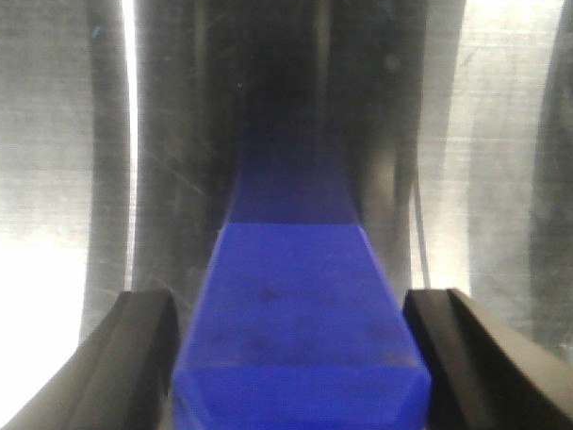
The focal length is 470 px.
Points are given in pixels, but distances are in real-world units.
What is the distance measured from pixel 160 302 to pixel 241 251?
29 mm

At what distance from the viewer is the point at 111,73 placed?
127 millimetres

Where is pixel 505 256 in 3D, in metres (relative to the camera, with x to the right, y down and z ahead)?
(0.068, 0.013, 0.146)

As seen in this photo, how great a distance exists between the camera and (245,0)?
122 mm

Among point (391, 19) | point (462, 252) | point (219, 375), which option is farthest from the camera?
point (462, 252)

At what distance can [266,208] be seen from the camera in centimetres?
14.1

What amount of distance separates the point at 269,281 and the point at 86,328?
77 mm

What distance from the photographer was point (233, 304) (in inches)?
4.01

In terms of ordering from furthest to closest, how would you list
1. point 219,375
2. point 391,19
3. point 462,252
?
point 462,252 → point 391,19 → point 219,375

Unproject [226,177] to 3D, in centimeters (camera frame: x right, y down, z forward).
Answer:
(-1.8, -1.1, 13.8)

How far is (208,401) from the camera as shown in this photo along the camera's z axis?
3.20 inches

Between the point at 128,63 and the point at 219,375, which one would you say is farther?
the point at 128,63

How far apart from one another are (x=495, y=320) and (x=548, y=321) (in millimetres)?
75

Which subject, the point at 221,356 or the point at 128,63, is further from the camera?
the point at 128,63

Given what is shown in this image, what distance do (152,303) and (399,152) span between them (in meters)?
0.080

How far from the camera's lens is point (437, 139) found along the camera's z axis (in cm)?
13.5

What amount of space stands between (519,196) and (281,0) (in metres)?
0.089

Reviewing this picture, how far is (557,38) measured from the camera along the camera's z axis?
126mm

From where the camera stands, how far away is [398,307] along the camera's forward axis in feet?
0.336

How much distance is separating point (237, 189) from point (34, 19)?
7.0 cm

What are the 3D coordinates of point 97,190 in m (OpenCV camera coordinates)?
(-0.056, -0.007, 0.139)

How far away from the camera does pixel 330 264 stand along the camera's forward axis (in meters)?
0.120

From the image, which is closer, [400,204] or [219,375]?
[219,375]
